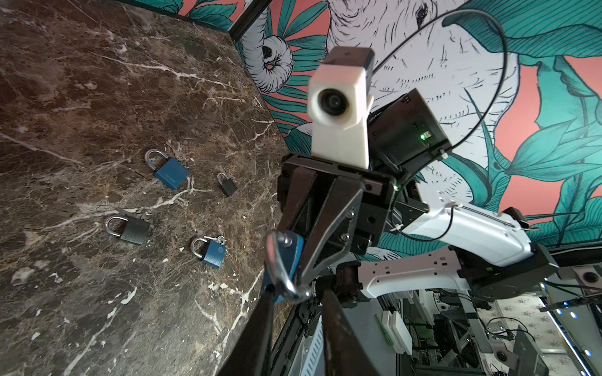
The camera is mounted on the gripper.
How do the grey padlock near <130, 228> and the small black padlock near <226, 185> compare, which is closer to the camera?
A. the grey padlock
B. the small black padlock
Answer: A.
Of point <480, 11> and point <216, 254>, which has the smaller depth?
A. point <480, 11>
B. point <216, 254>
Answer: B.
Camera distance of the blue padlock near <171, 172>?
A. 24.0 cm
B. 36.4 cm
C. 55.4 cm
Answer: B.
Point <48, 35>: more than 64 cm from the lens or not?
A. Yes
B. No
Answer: B.
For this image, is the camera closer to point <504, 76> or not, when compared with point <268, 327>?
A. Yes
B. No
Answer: B.
